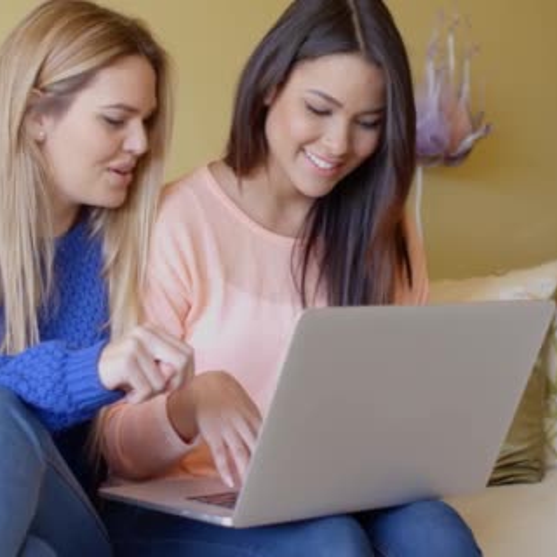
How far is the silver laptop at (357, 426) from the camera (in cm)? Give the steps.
Edge pixels: (103, 489), (506, 435)
Real size ≈ 35.8 cm
Size in pixels = √((506 − 103)² + (489 − 435)²) = 407 px
Focal length ≈ 1080 px
Distance = focal length × real size / size in pixels = 1080 × 35.8 / 407 = 95.0 cm
